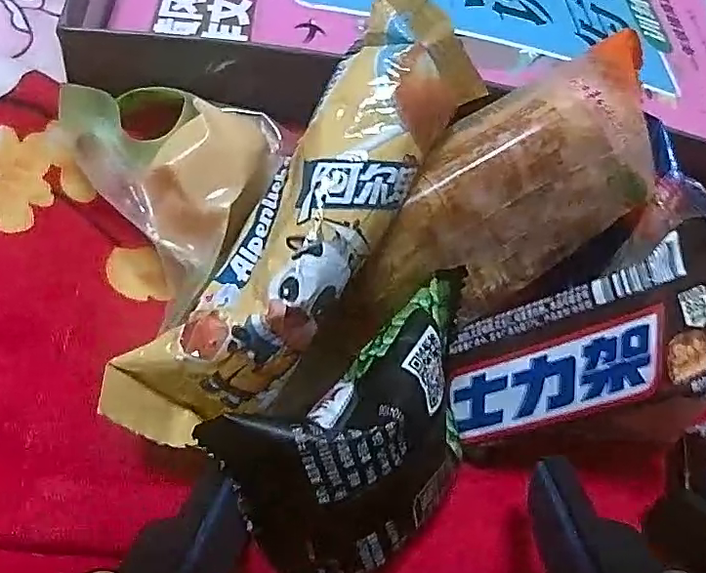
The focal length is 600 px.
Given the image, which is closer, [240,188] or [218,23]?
[240,188]

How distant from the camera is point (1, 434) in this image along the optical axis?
0.108 metres

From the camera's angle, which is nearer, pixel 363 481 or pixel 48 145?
pixel 363 481

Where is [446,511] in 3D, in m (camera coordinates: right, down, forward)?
(0.022, 0.054, 0.136)

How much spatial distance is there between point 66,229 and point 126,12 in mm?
81

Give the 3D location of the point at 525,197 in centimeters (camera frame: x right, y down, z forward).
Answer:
(3.9, -2.1, 13.3)

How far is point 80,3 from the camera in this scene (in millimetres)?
134

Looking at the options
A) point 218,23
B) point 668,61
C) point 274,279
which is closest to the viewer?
point 274,279

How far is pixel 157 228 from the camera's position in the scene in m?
0.126

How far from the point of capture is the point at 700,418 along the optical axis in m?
0.165

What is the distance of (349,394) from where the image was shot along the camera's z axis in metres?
0.111

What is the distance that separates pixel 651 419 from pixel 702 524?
0.108 feet

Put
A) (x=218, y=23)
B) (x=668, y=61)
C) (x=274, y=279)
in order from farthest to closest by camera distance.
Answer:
1. (x=668, y=61)
2. (x=218, y=23)
3. (x=274, y=279)

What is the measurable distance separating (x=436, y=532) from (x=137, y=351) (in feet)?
0.264

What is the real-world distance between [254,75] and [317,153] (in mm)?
40

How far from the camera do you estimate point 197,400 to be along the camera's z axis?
10.1 cm

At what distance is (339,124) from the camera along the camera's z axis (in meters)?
0.119

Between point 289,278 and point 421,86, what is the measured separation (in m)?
0.055

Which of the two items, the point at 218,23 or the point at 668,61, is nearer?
the point at 218,23

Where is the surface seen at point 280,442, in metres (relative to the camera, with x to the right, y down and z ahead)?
(-0.012, 0.026, 0.100)

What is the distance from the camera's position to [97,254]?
0.435ft

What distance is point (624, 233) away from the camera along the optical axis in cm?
13.7

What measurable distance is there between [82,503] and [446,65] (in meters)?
0.124
